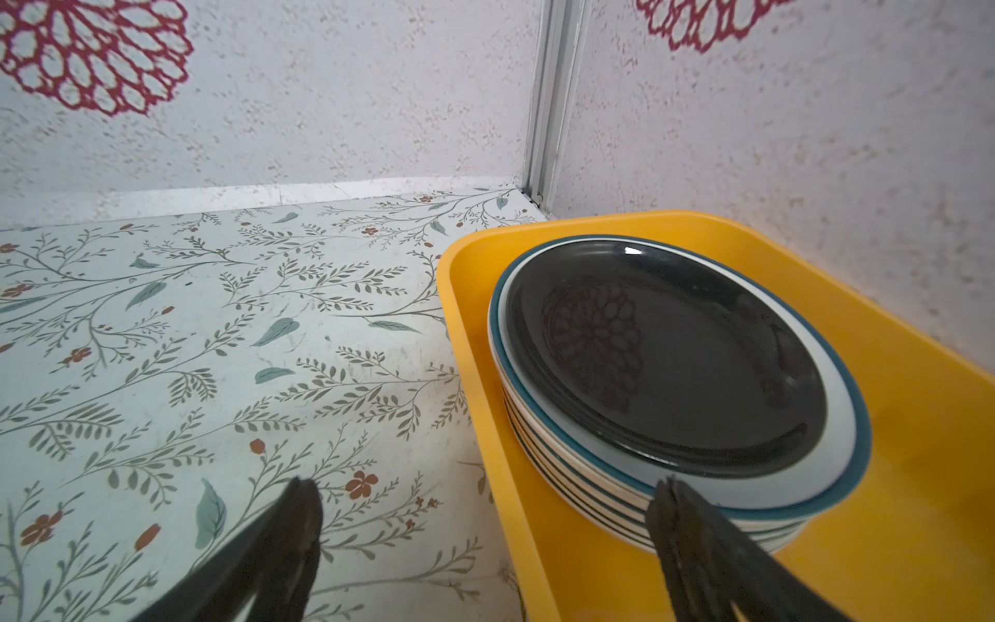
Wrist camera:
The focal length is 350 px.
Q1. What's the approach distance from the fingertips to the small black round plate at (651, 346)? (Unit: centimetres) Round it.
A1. ~9 cm

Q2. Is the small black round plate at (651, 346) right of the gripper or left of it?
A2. Right

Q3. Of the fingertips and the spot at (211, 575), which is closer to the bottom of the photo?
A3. The spot at (211, 575)

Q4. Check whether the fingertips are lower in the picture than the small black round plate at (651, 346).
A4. Yes

